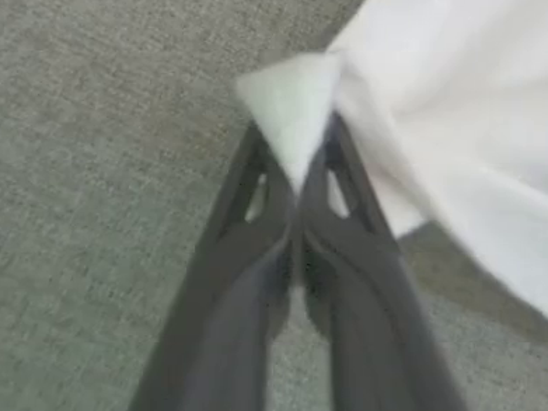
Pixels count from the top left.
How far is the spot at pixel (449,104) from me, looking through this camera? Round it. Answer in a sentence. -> The range from the camera to the spot at pixel (449,104) is 12 cm.
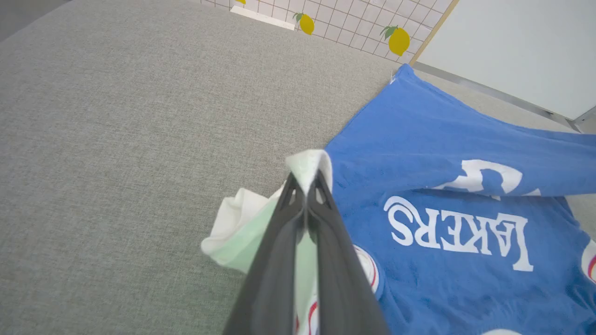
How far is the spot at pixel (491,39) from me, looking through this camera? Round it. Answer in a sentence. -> The range from the camera to the spot at pixel (491,39) is 94 cm.
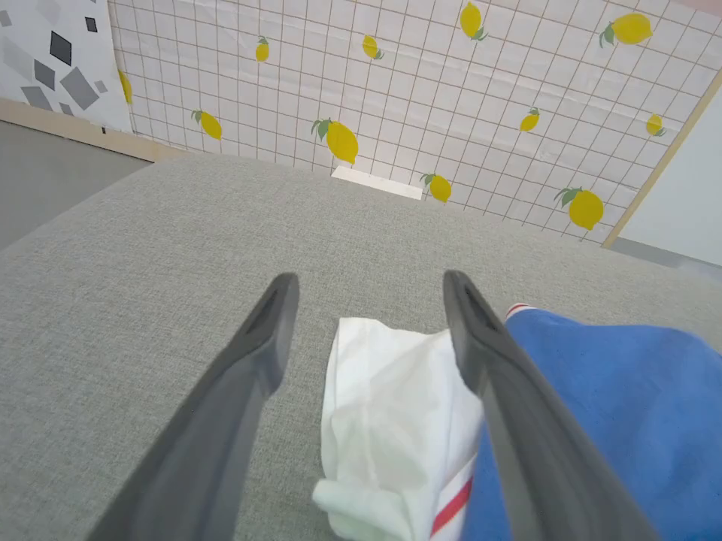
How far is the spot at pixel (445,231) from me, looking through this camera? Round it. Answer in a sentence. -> The range from the camera to the spot at pixel (445,231) is 34 cm.
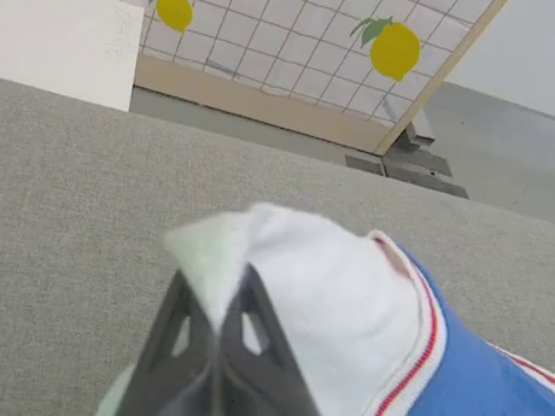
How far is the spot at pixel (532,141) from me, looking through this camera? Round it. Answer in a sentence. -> The range from the camera to the spot at pixel (532,141) is 136 cm.
